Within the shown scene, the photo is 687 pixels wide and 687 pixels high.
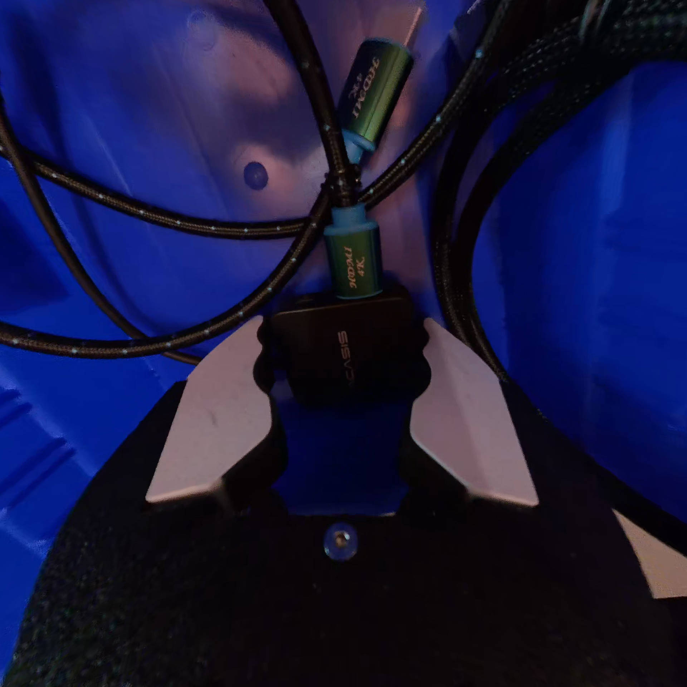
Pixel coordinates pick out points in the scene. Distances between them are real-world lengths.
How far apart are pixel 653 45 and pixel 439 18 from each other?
86mm

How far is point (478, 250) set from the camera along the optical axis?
0.128m

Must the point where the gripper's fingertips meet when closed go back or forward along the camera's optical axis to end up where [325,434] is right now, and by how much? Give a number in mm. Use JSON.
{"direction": "forward", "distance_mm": 24}

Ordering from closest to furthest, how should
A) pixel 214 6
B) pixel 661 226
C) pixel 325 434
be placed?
pixel 661 226 → pixel 214 6 → pixel 325 434

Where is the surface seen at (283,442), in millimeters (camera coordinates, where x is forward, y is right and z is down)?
(79, -16, 27)

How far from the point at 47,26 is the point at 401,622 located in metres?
0.191

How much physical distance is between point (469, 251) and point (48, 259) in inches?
6.78

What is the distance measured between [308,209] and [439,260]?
5.9cm

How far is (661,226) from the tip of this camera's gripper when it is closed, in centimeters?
10.7

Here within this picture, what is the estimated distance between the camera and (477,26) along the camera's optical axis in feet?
0.275

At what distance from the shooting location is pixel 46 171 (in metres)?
0.105

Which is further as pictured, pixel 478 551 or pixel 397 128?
pixel 397 128

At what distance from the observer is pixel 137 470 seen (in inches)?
2.51

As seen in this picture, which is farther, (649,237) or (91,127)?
(91,127)

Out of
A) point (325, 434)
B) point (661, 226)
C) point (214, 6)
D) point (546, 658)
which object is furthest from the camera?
point (325, 434)

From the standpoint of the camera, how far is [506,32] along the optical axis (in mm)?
73

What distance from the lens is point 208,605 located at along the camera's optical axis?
1.65 inches

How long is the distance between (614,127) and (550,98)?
20 millimetres

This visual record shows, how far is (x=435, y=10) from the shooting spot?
95 millimetres

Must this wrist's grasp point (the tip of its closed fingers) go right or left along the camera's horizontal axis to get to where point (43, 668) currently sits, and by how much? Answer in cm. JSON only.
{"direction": "left", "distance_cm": 4.1}

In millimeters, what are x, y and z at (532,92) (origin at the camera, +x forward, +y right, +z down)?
(76, 50, -66)

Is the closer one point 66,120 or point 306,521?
point 306,521

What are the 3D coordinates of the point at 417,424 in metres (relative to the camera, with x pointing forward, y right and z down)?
(0.075, 0.019, 0.021)

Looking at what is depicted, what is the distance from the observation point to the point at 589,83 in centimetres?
5.5

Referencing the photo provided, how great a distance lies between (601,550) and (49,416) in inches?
6.65

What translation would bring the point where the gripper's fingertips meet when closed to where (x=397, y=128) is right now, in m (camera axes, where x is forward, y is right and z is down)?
(-0.034, 0.021, -0.071)

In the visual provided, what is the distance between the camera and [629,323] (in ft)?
0.259
